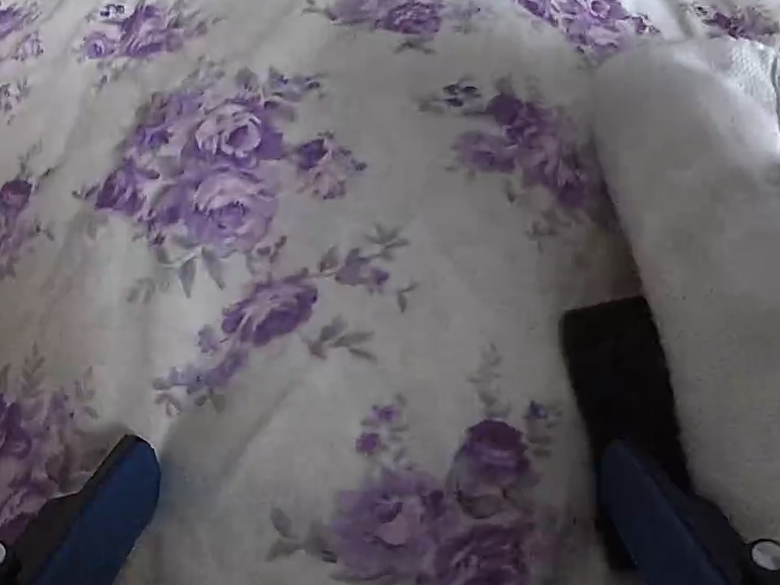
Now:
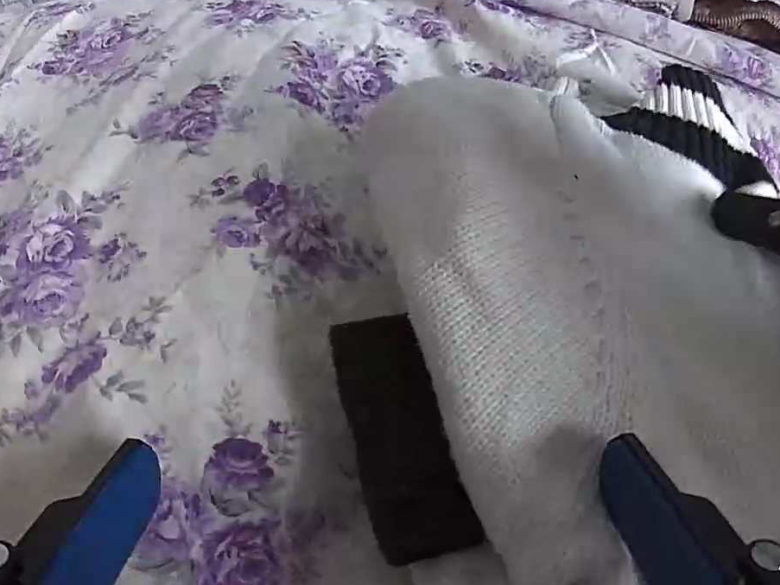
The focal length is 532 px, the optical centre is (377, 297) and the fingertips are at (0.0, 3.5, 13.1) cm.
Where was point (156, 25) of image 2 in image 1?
out of view
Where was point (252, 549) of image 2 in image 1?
[497, 557]
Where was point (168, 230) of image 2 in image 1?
[394, 140]
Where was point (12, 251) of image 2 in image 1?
[176, 138]
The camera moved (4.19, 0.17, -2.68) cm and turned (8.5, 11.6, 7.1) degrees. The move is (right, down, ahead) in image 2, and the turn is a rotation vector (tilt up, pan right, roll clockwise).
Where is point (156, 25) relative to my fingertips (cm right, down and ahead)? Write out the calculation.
In image 1: out of view, so can't triangulate
Depth ~ 26.0 cm
Right of the camera ~ -12.8 cm
Down from the camera ~ -15.8 cm
Offset = (right, down, depth) - fingertips = (-12.8, -15.8, 26.0) - (0.0, 3.5, 13.1) = (-12.8, -19.3, 12.9) cm
Would the fingertips close on that exact spot? no
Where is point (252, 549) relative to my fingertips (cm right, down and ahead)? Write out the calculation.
In image 1: (497, 557)
Lens distortion: too large to triangulate
Depth ~ 11.4 cm
Right of the camera ~ -3.0 cm
Down from the camera ~ 6.0 cm
Offset = (right, down, depth) - fingertips = (-3.0, 6.0, 11.4) - (0.0, 3.5, 13.1) = (-3.0, 2.5, -1.7) cm
Would the fingertips close on that exact spot? no
